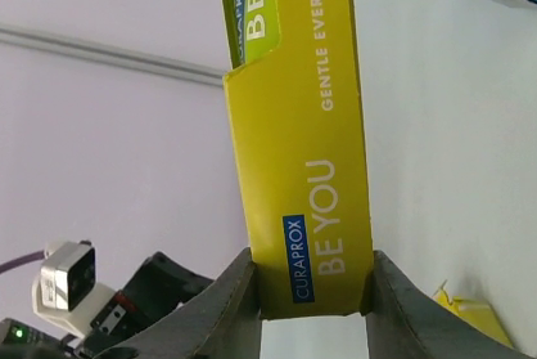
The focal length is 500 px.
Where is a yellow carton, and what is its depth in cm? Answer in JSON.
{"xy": [293, 89], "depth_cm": 11.5}
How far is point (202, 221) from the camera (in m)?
1.008
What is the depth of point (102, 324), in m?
0.399
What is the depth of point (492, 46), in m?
0.407
